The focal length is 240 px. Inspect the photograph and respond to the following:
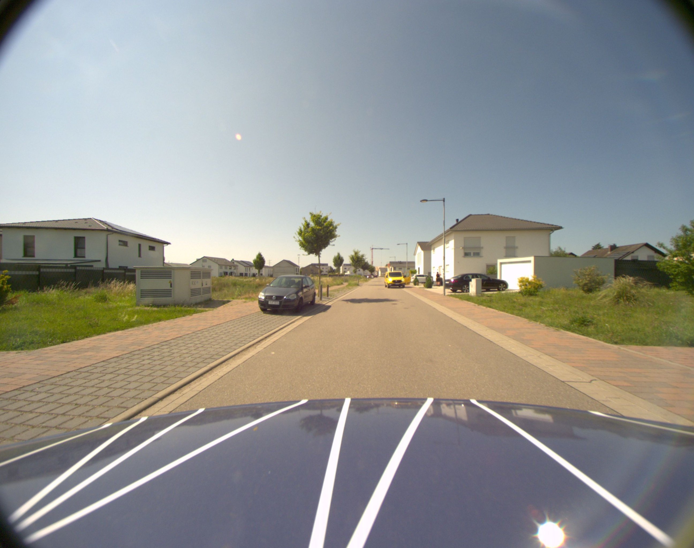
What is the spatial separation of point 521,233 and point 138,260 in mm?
44015

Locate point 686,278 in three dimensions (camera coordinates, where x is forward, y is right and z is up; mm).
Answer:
(13434, 18635, -72)

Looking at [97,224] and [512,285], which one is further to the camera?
[97,224]

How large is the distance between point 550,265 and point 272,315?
1917 cm

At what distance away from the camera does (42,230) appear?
81.4 ft

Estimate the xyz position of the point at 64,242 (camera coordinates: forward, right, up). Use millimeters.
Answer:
(25152, -29295, 3562)

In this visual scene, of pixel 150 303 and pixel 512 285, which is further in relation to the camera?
pixel 512 285

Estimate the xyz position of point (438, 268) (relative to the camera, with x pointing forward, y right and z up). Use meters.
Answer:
(31.24, 11.51, 1.09)

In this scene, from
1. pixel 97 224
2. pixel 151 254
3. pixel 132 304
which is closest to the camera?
pixel 132 304

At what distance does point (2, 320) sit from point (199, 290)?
5.53m

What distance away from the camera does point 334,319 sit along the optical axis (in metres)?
9.12

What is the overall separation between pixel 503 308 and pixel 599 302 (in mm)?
4198

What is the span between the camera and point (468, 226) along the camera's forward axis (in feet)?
81.3

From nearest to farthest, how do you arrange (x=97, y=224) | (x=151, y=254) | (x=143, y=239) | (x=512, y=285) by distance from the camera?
(x=512, y=285) < (x=97, y=224) < (x=143, y=239) < (x=151, y=254)

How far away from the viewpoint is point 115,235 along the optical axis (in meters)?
27.0

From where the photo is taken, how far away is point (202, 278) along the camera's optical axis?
477 inches

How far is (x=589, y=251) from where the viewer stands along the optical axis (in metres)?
65.9

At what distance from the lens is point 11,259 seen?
24.4m

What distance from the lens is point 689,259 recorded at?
13973 mm

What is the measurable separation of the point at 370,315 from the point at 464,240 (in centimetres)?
1913

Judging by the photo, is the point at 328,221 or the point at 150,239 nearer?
the point at 328,221

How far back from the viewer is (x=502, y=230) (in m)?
23.9

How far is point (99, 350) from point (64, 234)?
105 ft
